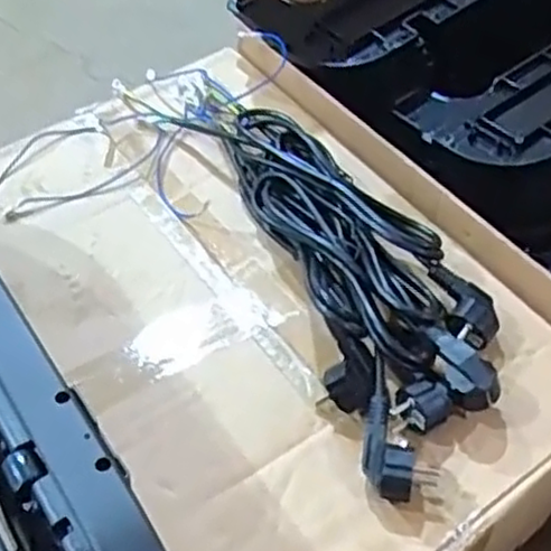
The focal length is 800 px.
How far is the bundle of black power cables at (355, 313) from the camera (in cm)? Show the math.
Edges: (239, 111), (408, 500)
True span ~ 34.0 cm
Apparent span = sqrt((408 - 239)**2 + (500 - 111)**2) = 424 px
Distance = focal length * true span / apparent span = 800 * 34.0 / 424 = 64.2 cm
